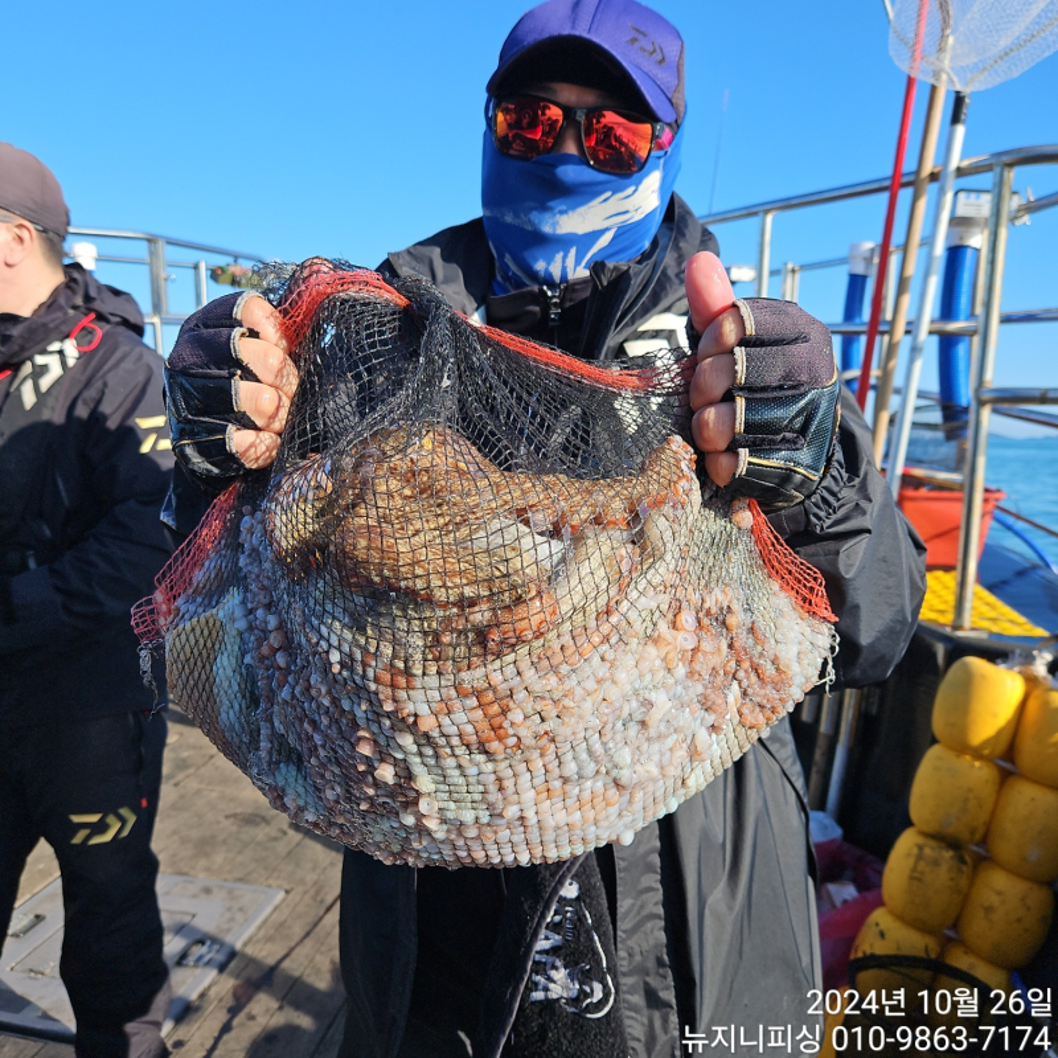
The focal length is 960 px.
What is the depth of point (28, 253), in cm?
107.0
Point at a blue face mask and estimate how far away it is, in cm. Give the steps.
Pixel: (569, 213)
Edges: (487, 229), (669, 195)
Span in the image = sqrt((669 - 487)**2 + (229 - 195)**2) = 185 px
Physical span ~ 15.6 cm
Distance from the camera = focal length * physical span / span in the image = 960 * 15.6 / 185 = 81.0 cm
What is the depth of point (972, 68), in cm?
129.0
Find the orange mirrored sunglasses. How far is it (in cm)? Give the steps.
Pixel: (595, 126)
Edges: (486, 118), (667, 146)
Span in the image = sqrt((667 - 486)**2 + (146 - 118)**2) = 183 px
Physical span ~ 15.0 cm
Distance from the camera = focal length * physical span / span in the image = 960 * 15.0 / 183 = 78.7 cm
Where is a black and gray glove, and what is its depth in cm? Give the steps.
Pixel: (782, 404)
Edges: (779, 509), (784, 303)
Span in the image = sqrt((784 - 779)**2 + (509 - 303)**2) = 206 px
Physical span ~ 12.2 cm
Distance from the camera = focal length * physical span / span in the image = 960 * 12.2 / 206 = 56.9 cm
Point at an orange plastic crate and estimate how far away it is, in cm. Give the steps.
Pixel: (943, 520)
Edges: (901, 509), (991, 525)
Span in the image = sqrt((991 - 901)**2 + (525 - 509)**2) = 91 px
Physical span ~ 15.9 cm
Distance from the camera = focal length * physical span / span in the image = 960 * 15.9 / 91 = 167.7 cm
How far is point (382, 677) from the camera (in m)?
0.53
